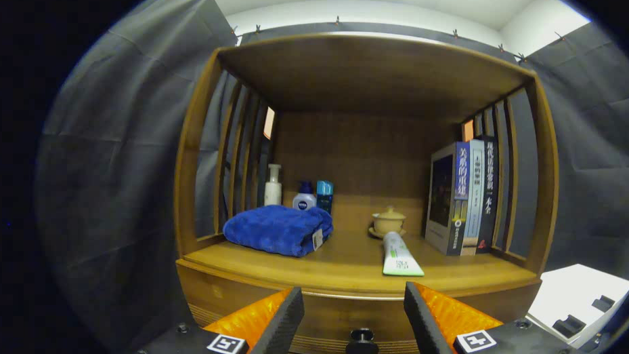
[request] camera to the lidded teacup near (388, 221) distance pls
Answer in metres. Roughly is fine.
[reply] I'd say 0.48 m.
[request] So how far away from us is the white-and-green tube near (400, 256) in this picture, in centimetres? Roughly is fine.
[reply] Its depth is about 30 cm.
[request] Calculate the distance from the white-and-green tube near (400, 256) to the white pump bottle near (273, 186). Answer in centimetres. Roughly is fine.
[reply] I get 39 cm.
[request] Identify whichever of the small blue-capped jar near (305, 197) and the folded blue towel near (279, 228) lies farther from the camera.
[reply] It's the small blue-capped jar.
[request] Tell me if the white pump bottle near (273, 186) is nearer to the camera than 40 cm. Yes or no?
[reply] No.
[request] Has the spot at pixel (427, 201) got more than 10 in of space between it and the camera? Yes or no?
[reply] Yes.
